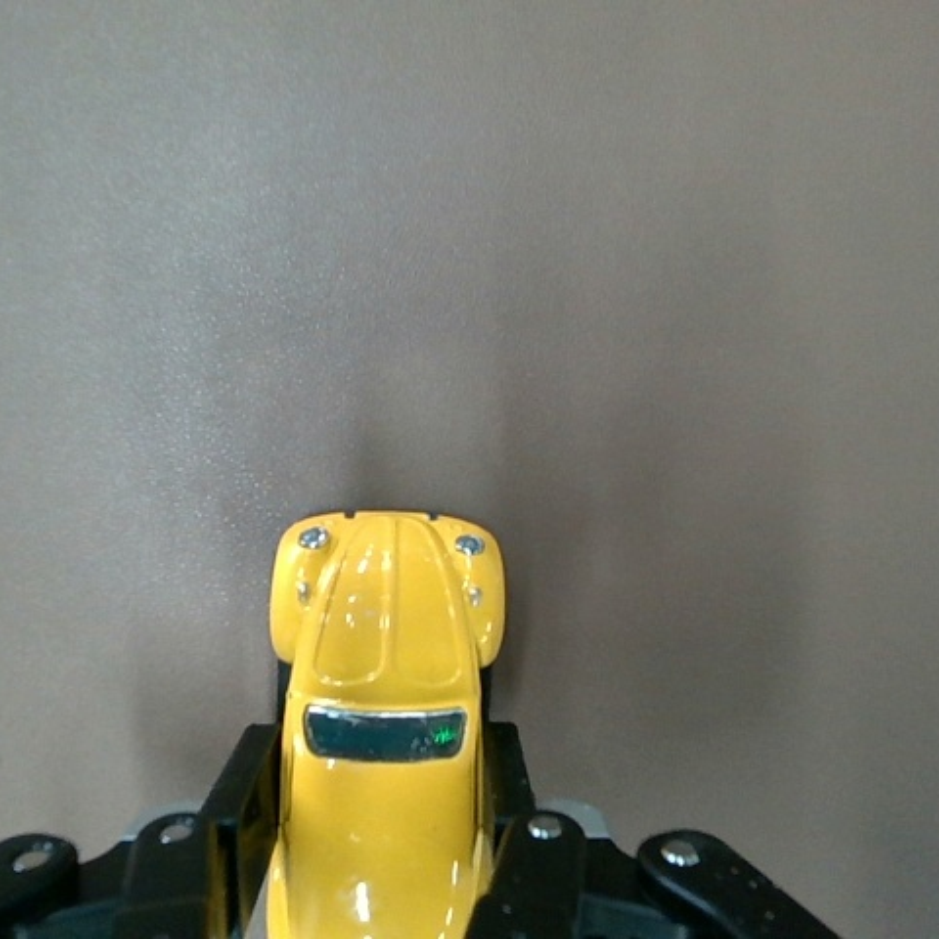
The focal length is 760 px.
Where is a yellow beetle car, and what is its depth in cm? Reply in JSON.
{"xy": [388, 597], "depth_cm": 13.6}
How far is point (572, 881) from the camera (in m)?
0.102
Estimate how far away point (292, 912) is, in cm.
13.3
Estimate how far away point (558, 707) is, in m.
0.168
